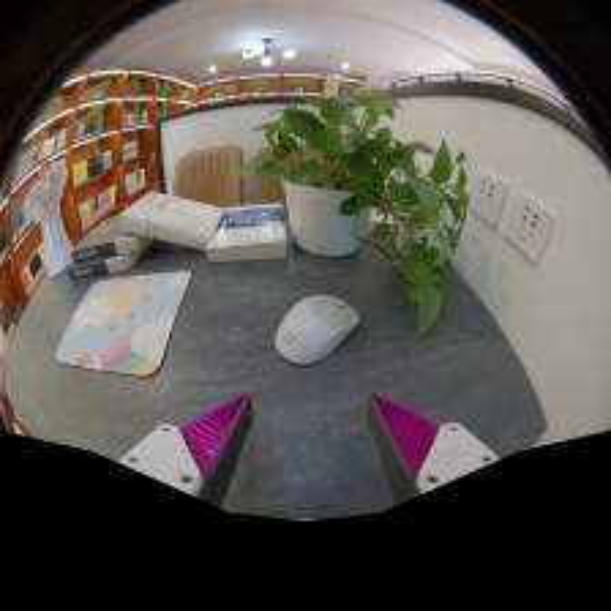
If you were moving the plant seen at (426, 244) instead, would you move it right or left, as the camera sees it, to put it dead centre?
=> Left.
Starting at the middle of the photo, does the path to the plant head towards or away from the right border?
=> Towards.
